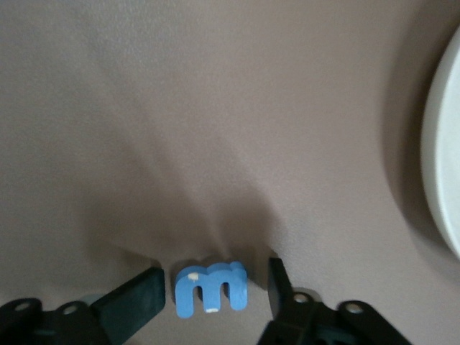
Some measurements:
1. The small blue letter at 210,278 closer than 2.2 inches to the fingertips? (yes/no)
Yes.
